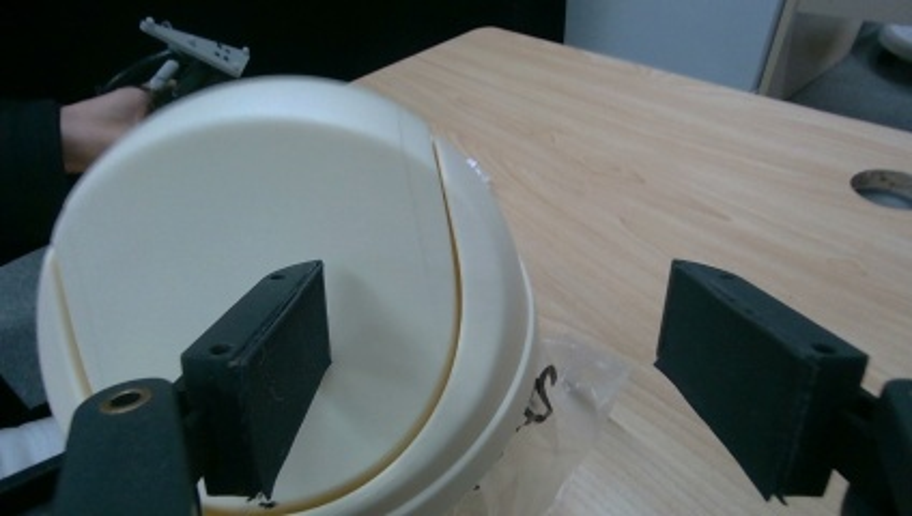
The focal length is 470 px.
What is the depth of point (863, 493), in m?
0.06
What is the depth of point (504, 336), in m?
0.11
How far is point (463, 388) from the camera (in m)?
0.11
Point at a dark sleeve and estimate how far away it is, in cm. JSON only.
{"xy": [33, 177], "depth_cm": 33.3}
